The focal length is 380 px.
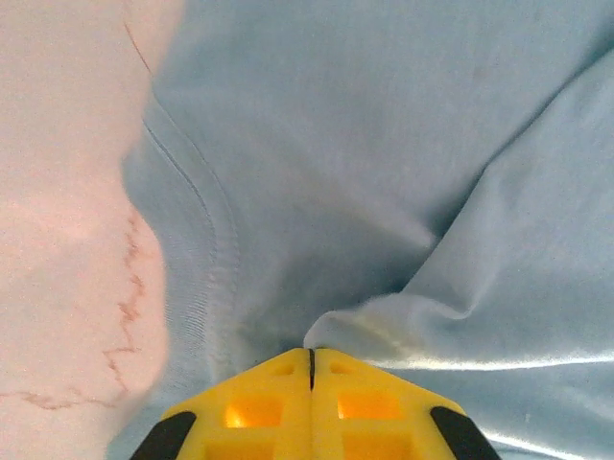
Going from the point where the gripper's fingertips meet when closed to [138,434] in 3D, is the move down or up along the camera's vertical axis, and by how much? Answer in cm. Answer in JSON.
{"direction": "down", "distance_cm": 4.7}

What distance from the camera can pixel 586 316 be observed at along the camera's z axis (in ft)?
0.380

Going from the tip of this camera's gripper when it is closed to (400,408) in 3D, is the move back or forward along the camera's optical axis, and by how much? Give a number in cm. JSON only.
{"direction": "back", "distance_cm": 2.8}

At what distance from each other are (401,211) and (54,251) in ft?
0.369

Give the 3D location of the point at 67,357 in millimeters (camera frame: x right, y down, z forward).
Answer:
(-88, 47, 137)

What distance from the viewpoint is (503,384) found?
12.7 centimetres

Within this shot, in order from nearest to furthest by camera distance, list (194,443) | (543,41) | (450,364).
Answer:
1. (194,443)
2. (543,41)
3. (450,364)

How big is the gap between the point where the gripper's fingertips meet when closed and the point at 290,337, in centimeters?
3.3

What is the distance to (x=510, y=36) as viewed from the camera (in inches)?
3.78

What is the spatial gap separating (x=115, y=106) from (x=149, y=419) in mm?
116

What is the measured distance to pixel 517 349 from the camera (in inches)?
4.68

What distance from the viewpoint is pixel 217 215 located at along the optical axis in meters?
0.116

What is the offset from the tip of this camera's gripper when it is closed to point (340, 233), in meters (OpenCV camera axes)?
(0.008, -0.034, 0.023)

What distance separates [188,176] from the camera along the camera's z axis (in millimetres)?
113

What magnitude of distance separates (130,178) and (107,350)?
6.6 cm

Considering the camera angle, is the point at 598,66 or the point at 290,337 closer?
the point at 598,66

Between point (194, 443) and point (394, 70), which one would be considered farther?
point (394, 70)

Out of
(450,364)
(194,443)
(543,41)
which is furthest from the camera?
(450,364)

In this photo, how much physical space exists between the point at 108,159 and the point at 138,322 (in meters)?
0.056

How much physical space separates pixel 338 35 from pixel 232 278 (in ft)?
0.257

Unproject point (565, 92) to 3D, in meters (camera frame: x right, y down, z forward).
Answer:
(0.069, -0.036, 0.099)

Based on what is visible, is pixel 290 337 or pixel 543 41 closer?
pixel 543 41

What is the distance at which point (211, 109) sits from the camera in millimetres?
106

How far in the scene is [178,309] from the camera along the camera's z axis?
12.8 cm

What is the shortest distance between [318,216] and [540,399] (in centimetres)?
10.0

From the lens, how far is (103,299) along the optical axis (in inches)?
5.03

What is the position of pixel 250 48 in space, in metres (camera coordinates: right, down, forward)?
(-0.015, -0.048, 0.100)
